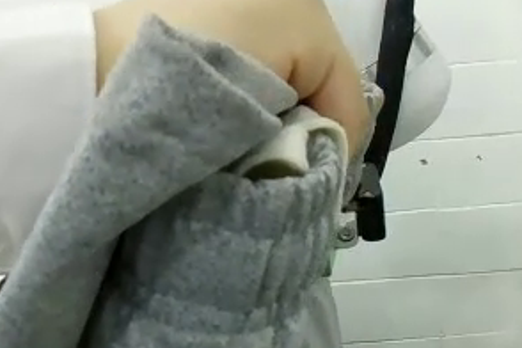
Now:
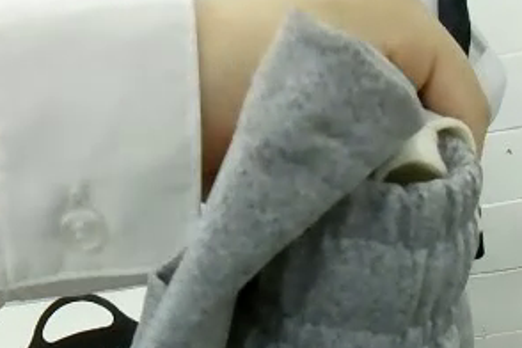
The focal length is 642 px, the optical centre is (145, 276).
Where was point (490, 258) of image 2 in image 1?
[451, 261]
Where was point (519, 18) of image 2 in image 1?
[498, 27]
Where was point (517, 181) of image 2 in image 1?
[483, 188]
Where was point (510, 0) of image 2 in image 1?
[491, 9]
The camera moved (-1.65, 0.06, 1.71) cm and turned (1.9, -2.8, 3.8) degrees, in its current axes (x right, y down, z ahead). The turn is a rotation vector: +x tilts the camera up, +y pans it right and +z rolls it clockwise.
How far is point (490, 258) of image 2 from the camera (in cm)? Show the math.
In image 1: (451, 261)
Lens distortion: too large to triangulate
Estimated depth ≈ 150.6 cm
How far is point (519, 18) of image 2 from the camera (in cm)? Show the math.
In image 1: (498, 27)
Lens distortion: too large to triangulate
Estimated depth ≈ 127.8 cm
